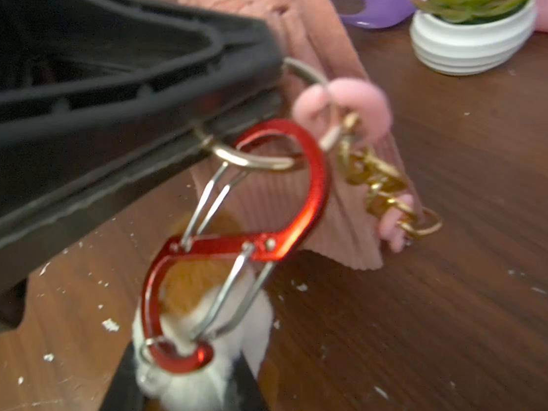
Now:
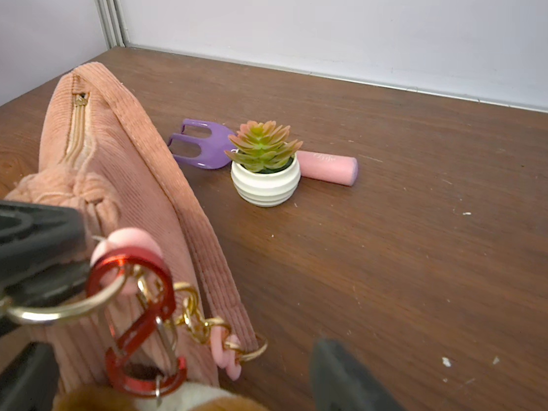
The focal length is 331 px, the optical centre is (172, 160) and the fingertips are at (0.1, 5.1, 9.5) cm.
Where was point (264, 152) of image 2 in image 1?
out of view
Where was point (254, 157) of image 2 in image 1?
[458, 1]
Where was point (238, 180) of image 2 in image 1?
[423, 37]
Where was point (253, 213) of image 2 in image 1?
[437, 84]
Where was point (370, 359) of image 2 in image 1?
out of view
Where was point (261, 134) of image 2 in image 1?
out of view
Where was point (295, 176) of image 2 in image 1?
[526, 27]
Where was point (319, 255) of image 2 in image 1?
[547, 142]
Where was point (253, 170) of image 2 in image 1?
[452, 20]
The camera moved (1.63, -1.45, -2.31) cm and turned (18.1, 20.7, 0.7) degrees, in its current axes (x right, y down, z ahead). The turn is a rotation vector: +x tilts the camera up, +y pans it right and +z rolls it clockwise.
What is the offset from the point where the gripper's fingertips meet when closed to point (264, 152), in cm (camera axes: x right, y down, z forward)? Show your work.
Same point in image 1: out of view, so can't triangulate
Depth ~ 29.7 cm
Right of the camera = (x - centre x) * depth / focal length = (264 - 172) * 29.7 / 331 = 8.3 cm
Down from the camera = (y - centre y) * depth / focal length = (152 - 160) * 29.7 / 331 = -0.7 cm
Offset = (right, down, depth) - fingertips = (8.3, -0.7, 29.7) - (0.1, 5.1, 9.5) = (8.2, -5.8, 20.2) cm
Between the fingers? no
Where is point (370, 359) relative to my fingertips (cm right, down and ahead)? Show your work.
Same point in image 1: out of view, so can't triangulate
Depth ~ 20.9 cm
Right of the camera ~ 12.5 cm
Down from the camera ~ 11.7 cm
Offset = (right, down, depth) - fingertips = (12.5, 11.7, 20.9) - (0.1, 5.1, 9.5) = (12.4, 6.6, 11.4) cm
Between the fingers? no
